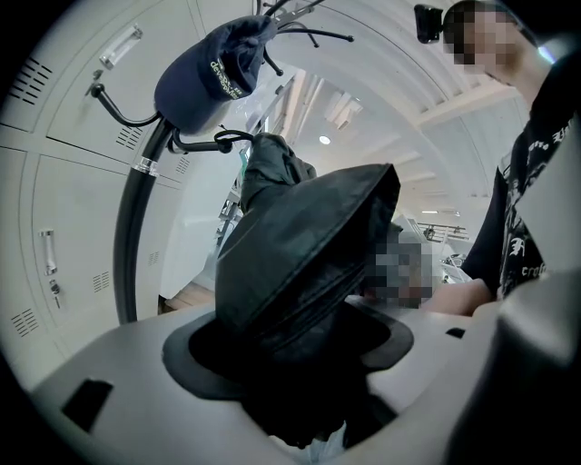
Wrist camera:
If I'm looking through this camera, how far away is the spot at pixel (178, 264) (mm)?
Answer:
approx. 633 mm
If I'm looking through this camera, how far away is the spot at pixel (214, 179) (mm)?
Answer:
approx. 742 mm
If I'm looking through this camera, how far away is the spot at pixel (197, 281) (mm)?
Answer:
approx. 998 mm
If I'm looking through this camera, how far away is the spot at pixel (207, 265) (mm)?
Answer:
approx. 1238 mm
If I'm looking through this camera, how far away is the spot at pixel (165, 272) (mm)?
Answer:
approx. 565 mm
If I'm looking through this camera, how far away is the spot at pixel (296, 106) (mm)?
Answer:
approx. 3682 mm
